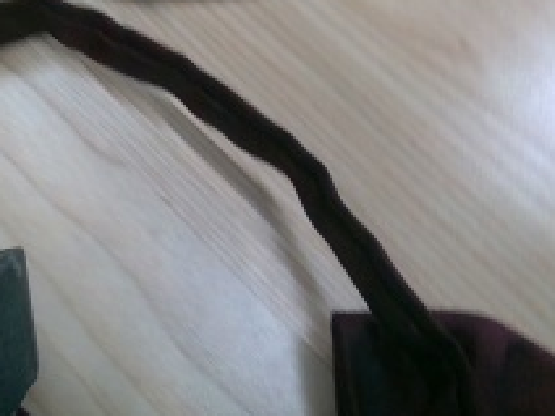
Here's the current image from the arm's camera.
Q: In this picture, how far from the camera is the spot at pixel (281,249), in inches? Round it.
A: Roughly 5 in.
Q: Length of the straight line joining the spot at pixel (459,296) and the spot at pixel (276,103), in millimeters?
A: Roughly 64 mm.
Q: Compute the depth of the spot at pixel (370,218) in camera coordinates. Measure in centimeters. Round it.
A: Roughly 14 cm.
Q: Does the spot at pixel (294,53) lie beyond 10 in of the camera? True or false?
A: False.
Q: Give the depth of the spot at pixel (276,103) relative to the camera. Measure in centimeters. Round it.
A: Roughly 14 cm.
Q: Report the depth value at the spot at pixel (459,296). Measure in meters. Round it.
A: Roughly 0.13 m.
